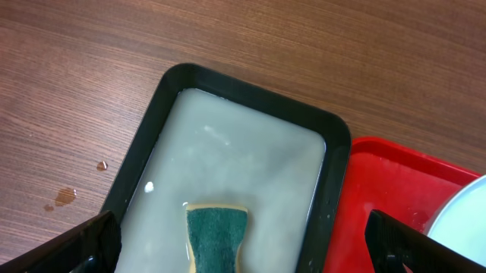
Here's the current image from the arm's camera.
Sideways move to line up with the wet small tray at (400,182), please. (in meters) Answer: right by 0.172 m
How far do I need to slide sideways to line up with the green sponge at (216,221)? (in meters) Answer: left by 0.022 m
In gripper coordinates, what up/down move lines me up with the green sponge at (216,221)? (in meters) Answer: down by 0.085 m
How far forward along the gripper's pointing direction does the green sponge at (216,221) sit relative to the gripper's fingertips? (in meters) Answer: 0.087 m
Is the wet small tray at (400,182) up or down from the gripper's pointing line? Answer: down
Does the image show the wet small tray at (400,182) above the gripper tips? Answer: yes
